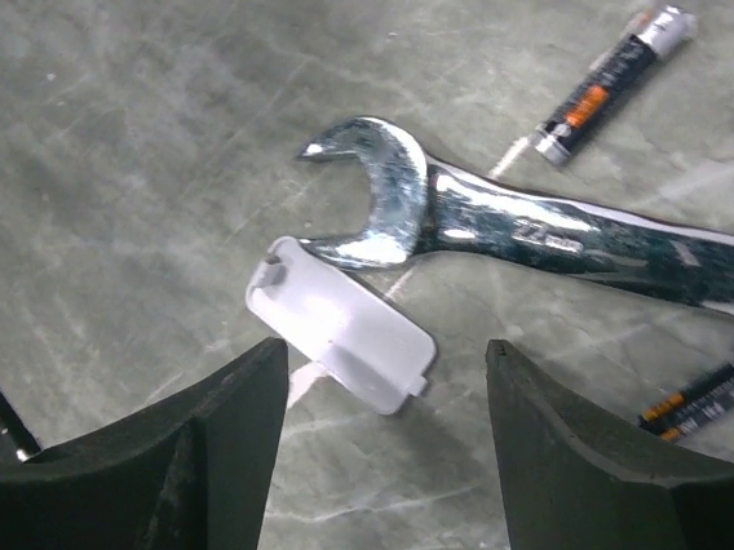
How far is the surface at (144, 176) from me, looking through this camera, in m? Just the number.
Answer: 0.199
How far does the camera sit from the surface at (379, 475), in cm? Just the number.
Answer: 17.0
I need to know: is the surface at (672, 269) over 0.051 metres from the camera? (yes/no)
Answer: Yes.
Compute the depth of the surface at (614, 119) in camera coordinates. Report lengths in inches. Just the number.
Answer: 5.3
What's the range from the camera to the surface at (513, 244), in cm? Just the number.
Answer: 14.0
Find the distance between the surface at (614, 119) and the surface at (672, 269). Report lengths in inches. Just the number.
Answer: 1.5
